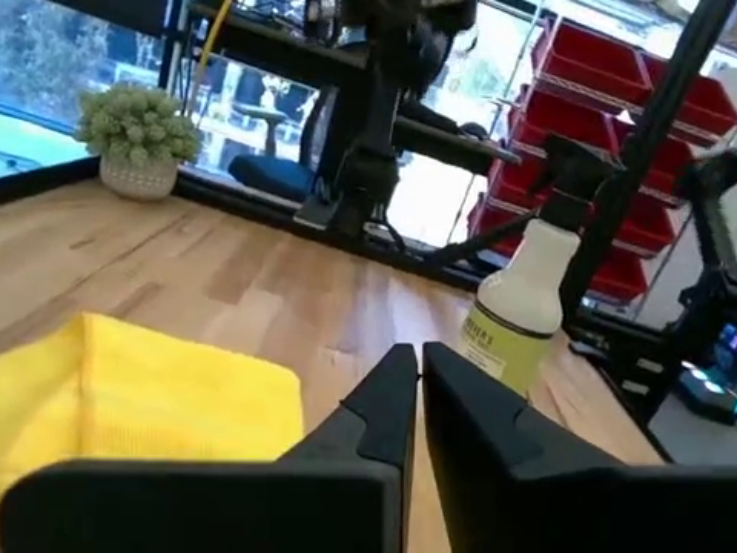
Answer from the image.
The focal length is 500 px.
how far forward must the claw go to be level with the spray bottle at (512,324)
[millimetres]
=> 252 millimetres.
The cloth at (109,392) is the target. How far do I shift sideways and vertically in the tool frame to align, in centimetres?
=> Left 19.0 centimetres, then down 13.1 centimetres.
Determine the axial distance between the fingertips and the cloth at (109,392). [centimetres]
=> 19.4 centimetres.
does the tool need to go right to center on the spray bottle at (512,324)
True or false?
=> True.
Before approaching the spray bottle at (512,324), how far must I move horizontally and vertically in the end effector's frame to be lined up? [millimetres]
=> Right 97 millimetres, then down 106 millimetres.
